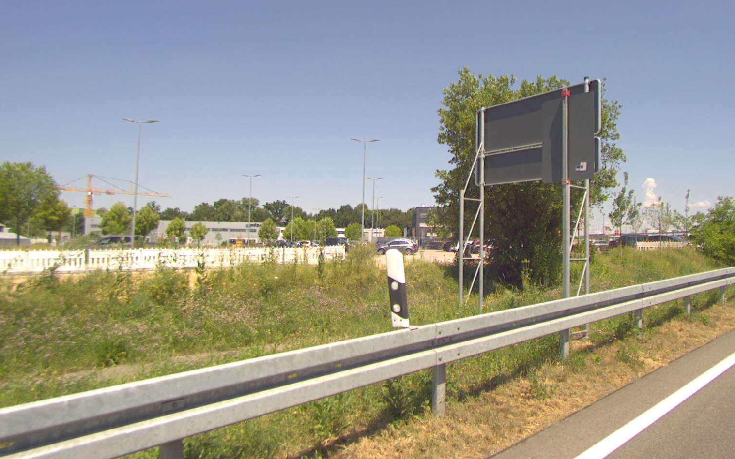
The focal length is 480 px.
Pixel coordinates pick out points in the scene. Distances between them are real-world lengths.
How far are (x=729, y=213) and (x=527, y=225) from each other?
22657 mm

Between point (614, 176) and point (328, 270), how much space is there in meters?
12.4

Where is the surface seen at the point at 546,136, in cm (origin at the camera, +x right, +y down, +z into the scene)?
(202, -101, 530)

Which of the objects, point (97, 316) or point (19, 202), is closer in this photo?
point (97, 316)

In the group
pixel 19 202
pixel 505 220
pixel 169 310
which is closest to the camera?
pixel 169 310

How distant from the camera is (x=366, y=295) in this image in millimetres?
14410

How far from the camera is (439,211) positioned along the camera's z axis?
18276 millimetres

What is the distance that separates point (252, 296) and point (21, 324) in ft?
15.6

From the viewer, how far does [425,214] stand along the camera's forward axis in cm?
1820

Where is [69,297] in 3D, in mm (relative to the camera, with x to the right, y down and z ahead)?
(-6238, 1382, 10470)

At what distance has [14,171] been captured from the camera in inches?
2442

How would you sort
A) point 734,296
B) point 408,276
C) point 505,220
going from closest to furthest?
point 734,296, point 408,276, point 505,220

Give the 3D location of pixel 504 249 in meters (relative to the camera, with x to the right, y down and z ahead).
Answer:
(5.09, 0.73, 17.61)

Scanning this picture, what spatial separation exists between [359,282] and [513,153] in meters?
8.22

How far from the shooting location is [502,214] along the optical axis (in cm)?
1909

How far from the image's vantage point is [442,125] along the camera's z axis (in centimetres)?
1899

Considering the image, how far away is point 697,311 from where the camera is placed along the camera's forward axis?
7.44 metres

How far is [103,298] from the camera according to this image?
34.9 feet

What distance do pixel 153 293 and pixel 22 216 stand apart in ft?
217

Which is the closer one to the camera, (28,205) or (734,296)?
(734,296)

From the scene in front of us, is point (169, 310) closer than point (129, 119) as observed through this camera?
Yes

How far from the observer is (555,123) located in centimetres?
527

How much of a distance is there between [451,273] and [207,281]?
866 centimetres
